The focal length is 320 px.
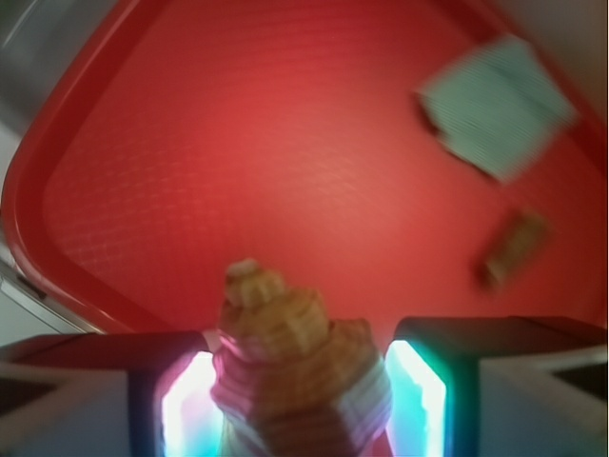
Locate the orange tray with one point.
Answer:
[239,170]

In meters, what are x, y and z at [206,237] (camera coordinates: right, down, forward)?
(-0.051, 0.003, 0.196)

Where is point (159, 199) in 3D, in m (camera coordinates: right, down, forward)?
(-0.080, -0.021, 0.191)

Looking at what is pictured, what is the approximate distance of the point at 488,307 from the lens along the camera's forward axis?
0.22 metres

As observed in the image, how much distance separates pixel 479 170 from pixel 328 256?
0.12 metres

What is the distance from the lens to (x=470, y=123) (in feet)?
0.65

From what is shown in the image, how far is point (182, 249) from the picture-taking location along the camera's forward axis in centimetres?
19.6

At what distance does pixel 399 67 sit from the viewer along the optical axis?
0.635 ft

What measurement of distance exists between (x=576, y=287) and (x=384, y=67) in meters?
0.22

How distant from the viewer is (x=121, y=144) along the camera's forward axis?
186 millimetres

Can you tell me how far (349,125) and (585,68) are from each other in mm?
174

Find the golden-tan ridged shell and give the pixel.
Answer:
(285, 332)

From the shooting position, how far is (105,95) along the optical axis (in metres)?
0.18

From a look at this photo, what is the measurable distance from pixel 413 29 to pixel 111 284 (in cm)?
25.1

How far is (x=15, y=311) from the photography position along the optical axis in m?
0.19

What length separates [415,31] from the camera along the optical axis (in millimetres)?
191
